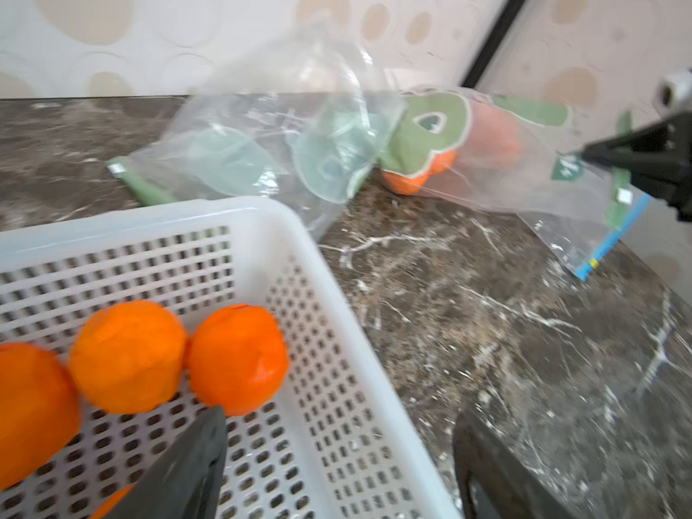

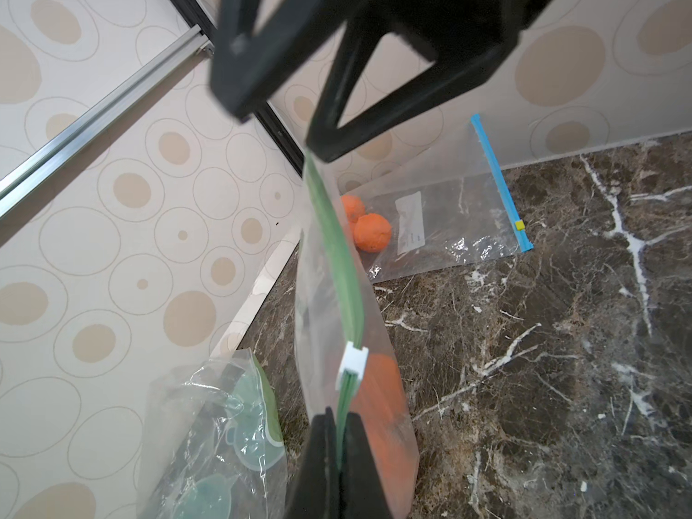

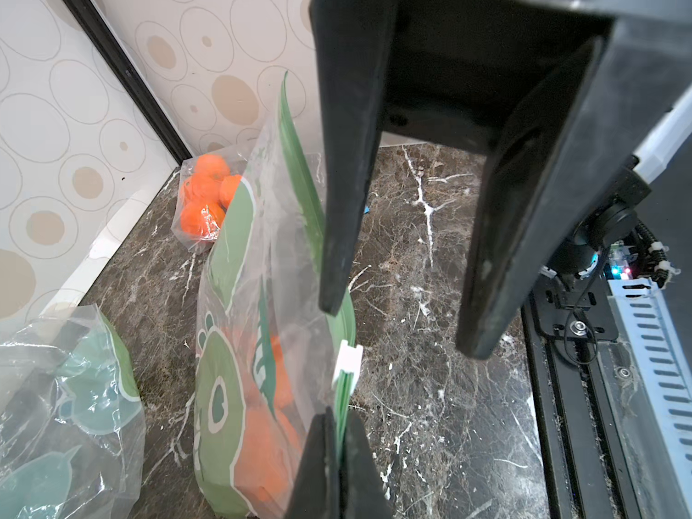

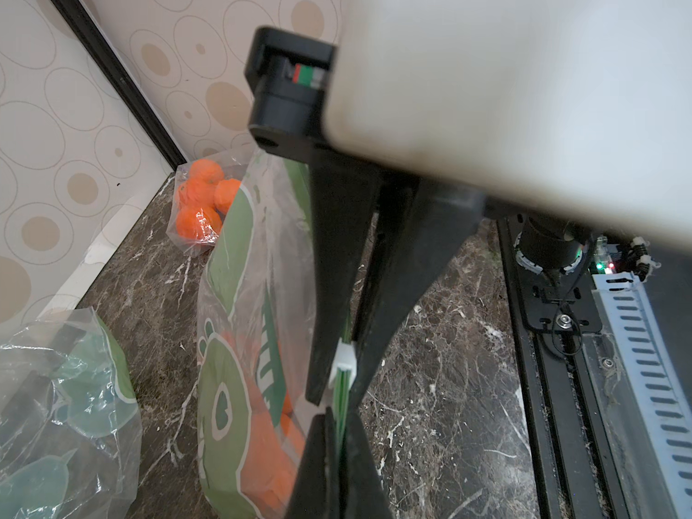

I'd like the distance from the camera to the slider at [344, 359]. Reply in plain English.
Somewhere near 10.4 cm.
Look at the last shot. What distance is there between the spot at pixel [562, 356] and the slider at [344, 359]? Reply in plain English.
That's roughly 33.3 cm.
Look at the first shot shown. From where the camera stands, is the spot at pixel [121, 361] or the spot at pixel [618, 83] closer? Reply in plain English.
That's the spot at pixel [121, 361].
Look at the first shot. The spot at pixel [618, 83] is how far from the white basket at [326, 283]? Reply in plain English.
It comes to 69.9 cm.
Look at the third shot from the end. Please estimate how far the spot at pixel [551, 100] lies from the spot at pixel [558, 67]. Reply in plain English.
I'd say 4.6 cm.
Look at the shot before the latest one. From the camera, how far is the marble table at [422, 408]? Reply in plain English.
The marble table at [422, 408] sits about 33.4 cm away.
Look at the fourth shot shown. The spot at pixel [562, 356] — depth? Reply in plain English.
Approximately 33.7 cm.
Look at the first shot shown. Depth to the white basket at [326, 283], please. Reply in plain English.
Maybe 21.5 cm.
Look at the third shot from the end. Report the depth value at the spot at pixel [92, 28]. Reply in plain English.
Approximately 48.8 cm.
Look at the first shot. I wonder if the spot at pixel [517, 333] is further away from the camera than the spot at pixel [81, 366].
Yes.
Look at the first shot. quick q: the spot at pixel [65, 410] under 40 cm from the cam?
Yes.
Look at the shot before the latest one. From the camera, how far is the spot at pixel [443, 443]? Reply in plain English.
Maybe 31.3 cm.
